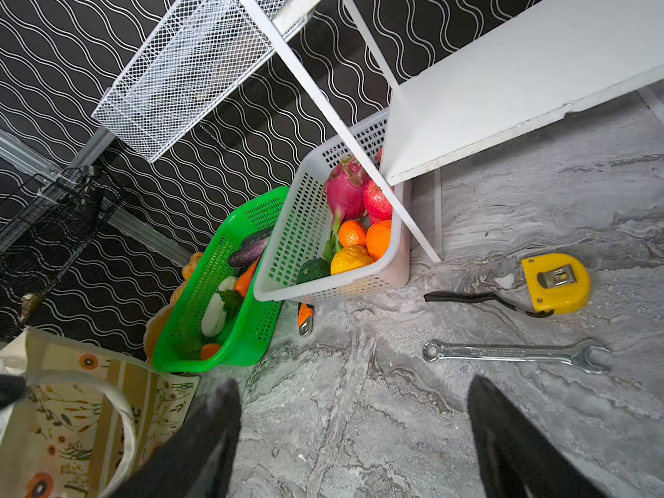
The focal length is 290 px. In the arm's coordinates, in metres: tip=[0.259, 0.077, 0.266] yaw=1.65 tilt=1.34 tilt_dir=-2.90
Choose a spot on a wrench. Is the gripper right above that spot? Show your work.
Wrench: at (573, 354)
Going straight down, the gripper lands at: (529, 496)
Error right in the image ~ 0.077 m
Error up in the image ~ 0.089 m
Image right, in the arm's axes = (cos(yaw), sin(yaw)) = (cos(1.65), sin(1.65)) = (-0.079, 0.997)
Image up, in the arm's axes = (-sin(yaw), cos(yaw)) = (-0.997, -0.079)
Move = error right * image right + error up * image up = 0.077 * (-0.079, 0.997) + 0.089 * (-0.997, -0.079) = (-0.095, 0.070) m
Target = tip + move = (0.259, 0.077) + (-0.095, 0.070) = (0.164, 0.147) m
Distance to move = sqrt((-0.095)**2 + 0.070**2) = 0.118 m
Lined up (within 0.02 m)? 0.118 >= 0.02, so no
